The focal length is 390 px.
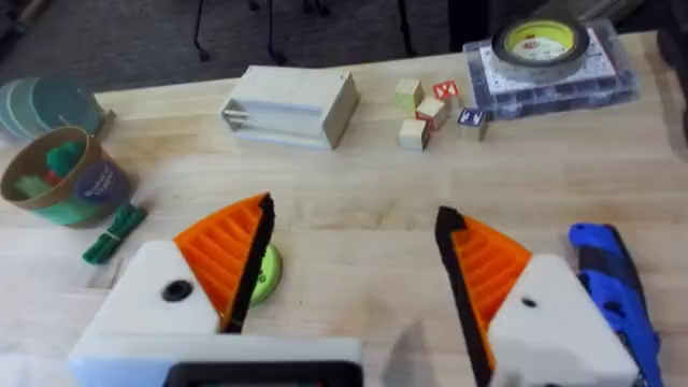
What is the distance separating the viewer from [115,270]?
545 millimetres

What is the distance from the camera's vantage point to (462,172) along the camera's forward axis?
495 millimetres

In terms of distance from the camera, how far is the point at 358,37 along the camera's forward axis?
86.76 inches

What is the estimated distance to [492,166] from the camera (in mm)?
489

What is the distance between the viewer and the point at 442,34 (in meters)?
2.044

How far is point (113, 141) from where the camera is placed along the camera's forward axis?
71.3 centimetres

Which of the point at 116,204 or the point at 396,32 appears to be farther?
the point at 396,32

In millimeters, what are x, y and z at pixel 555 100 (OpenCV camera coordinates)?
(258, -109, 491)

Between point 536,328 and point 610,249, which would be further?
point 610,249

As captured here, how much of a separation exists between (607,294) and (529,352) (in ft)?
0.898

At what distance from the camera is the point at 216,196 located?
0.573 m

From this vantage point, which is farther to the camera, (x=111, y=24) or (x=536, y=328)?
(x=111, y=24)

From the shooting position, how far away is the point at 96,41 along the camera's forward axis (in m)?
3.023

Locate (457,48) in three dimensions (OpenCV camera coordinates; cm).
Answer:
(44.5, -56.8, 161.0)

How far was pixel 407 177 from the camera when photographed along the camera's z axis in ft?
1.673

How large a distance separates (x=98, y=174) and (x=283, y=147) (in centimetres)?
26.5

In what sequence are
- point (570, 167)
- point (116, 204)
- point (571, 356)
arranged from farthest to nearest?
point (116, 204), point (570, 167), point (571, 356)

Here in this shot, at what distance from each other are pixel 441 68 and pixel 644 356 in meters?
0.446

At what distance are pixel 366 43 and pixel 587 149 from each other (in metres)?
1.849

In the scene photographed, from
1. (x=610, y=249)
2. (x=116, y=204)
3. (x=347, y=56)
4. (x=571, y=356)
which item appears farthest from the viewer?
(x=347, y=56)

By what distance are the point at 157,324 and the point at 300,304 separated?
0.329 meters

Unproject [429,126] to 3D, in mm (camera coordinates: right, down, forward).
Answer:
(110, -83, 533)

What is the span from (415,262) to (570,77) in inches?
11.96
